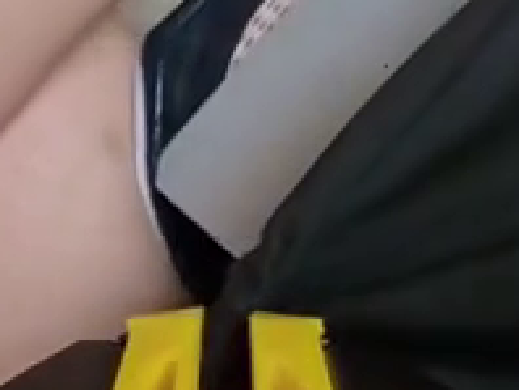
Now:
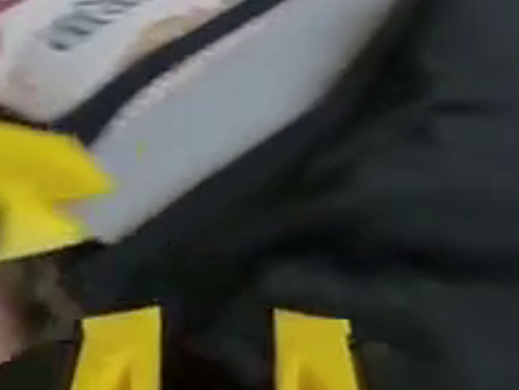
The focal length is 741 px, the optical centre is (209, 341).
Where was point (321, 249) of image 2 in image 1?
out of view
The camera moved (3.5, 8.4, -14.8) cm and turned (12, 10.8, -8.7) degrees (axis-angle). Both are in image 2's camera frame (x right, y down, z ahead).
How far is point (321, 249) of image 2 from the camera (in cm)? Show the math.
Match in image 1: out of view, so can't triangulate
Estimated depth ≈ 31.8 cm
